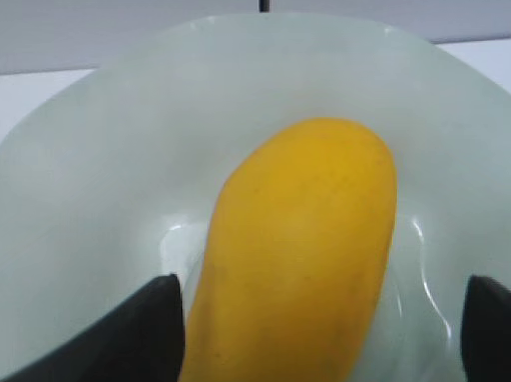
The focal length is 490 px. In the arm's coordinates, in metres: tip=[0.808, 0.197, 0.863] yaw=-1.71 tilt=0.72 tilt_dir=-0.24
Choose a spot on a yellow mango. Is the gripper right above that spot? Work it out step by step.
Yellow mango: pixel (302, 258)
Spot straight below the gripper: (311, 332)
Error right in the picture ≈ -0.003 m
Error up in the picture ≈ 0.022 m
Picture right, in the arm's axes = (cos(yaw), sin(yaw)) = (cos(-1.71), sin(-1.71)) = (-0.139, -0.990)
Picture up, in the arm's axes = (-sin(yaw), cos(yaw)) = (0.990, -0.139)
Move = error right × picture right + error up × picture up = -0.003 × (-0.139, -0.990) + 0.022 × (0.990, -0.139) = (0.022, 0.000) m
New position = tip + move = (0.808, 0.197) + (0.022, 0.000) = (0.830, 0.197) m
Length of the move = √(0.022² + 0.000²) = 0.022 m
Lined up (within 0.02 m)? 0.022 ≥ 0.02, so no
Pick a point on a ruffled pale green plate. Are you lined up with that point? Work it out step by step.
Ruffled pale green plate: pixel (491, 157)
Spot straight below the gripper: (311, 332)
Error right in the picture ≈ 0.066 m
Error up in the picture ≈ 0.062 m
Picture right, in the arm's axes = (cos(yaw), sin(yaw)) = (cos(-1.71), sin(-1.71)) = (-0.139, -0.990)
Picture up, in the arm's axes = (-sin(yaw), cos(yaw)) = (0.990, -0.139)
Move = error right × picture right + error up × picture up = 0.066 × (-0.139, -0.990) + 0.062 × (0.990, -0.139) = (0.052, -0.074) m
New position = tip + move = (0.808, 0.197) + (0.052, -0.074) = (0.860, 0.123) m
Length of the move = √(0.052² + (-0.074)²) = 0.090 m
Lined up (within 0.02 m)? 0.090 ≥ 0.02, so no
